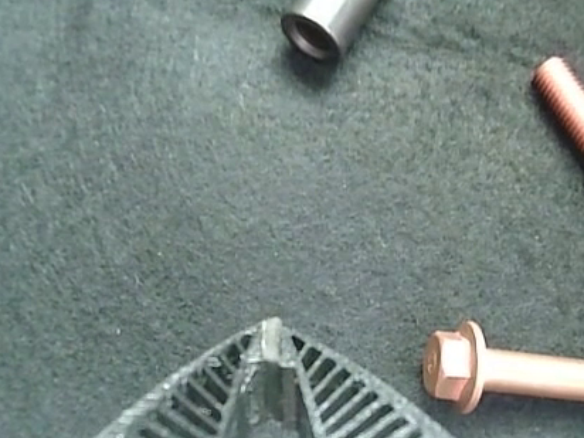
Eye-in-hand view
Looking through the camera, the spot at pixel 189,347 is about 0.149 meters away.
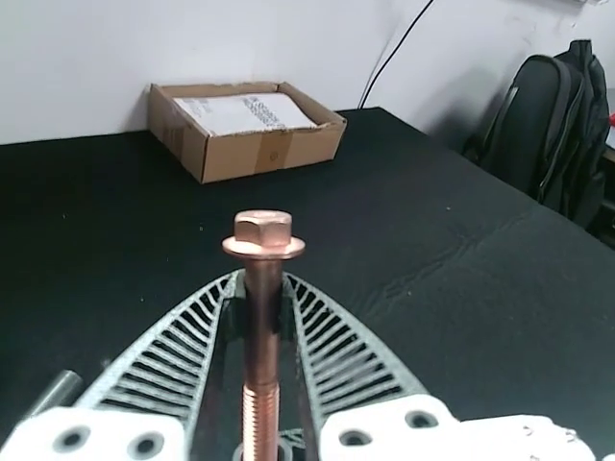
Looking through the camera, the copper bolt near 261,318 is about 0.122 meters away.
